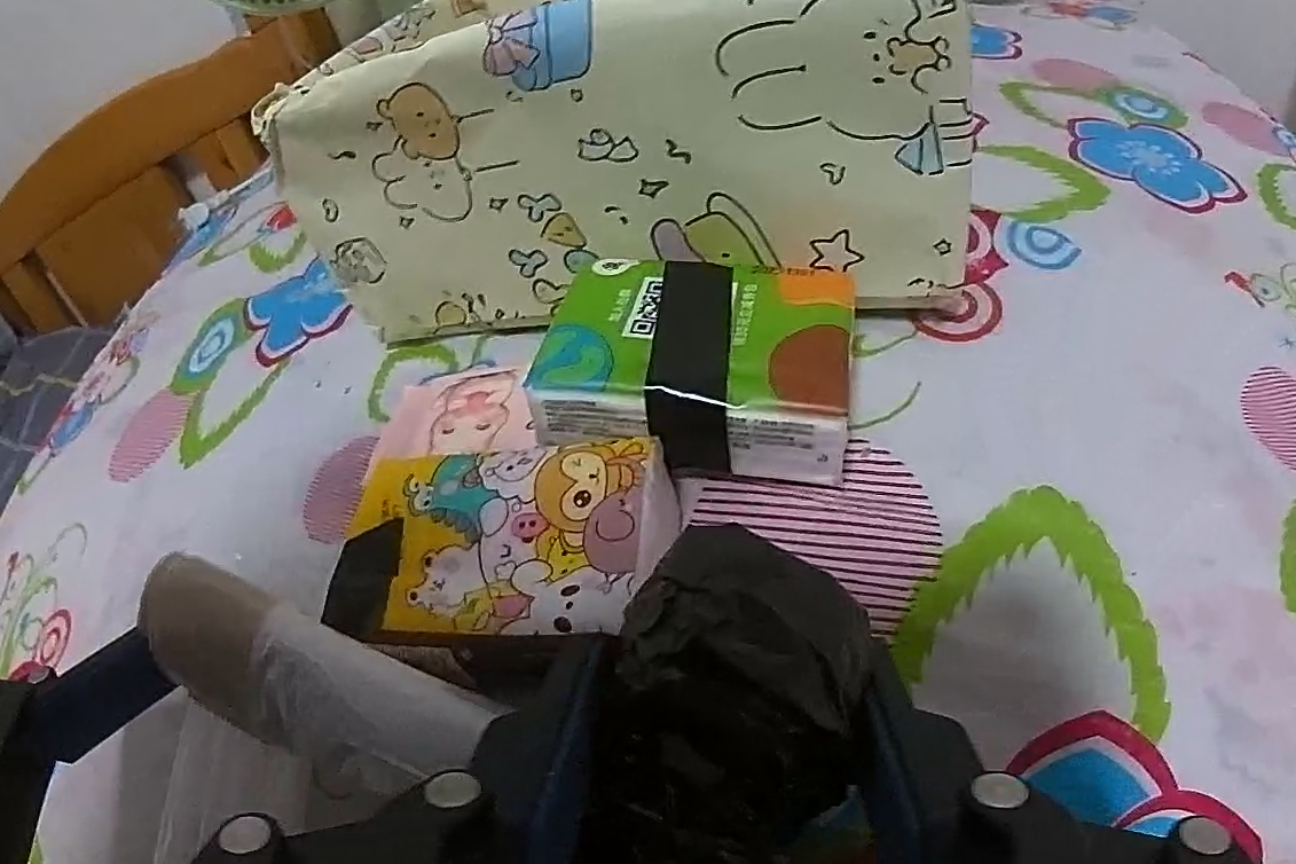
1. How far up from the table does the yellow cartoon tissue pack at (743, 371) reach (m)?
0.034
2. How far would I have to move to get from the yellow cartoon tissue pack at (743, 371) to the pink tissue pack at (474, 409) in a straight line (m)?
0.081
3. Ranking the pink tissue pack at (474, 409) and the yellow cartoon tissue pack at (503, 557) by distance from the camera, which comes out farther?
pink tissue pack
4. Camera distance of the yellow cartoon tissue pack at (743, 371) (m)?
0.152
